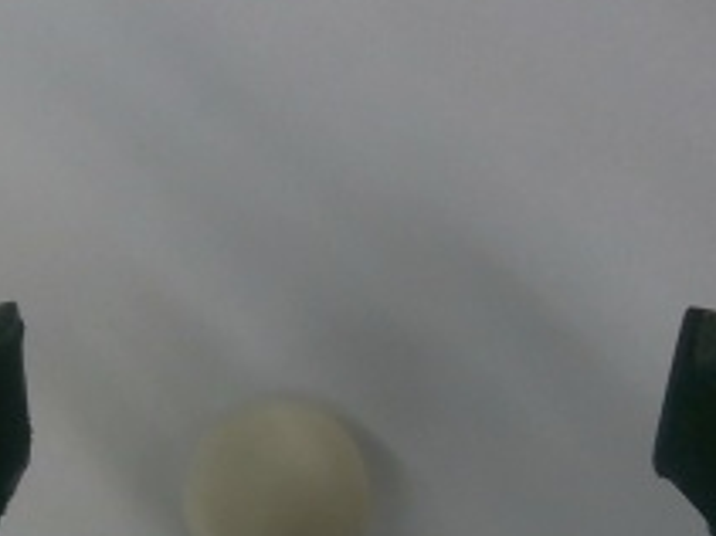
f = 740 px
Find the distance between the cream ball at (279, 493) and the camera. Answer: Maybe 178 mm.
Estimate depth: the surface at (140, 273). Answer: I'd say 192 mm.
Can you estimate how far the cream ball at (279, 493) is from the surface at (436, 42)? Answer: They're about 143 mm apart.
Need depth of the surface at (249, 425) from the camera. Answer: Looks like 182 mm.
Tell me by how much the surface at (354, 93) is farther from the camera than the surface at (130, 347). Answer: Around 39 mm, I think.
How far do you reckon the surface at (140, 273) is from the surface at (130, 347)? Answer: About 21 mm, straight-line.
I'm wondering how far the surface at (354, 93) is from the surface at (249, 425). Answer: My estimate is 103 mm.
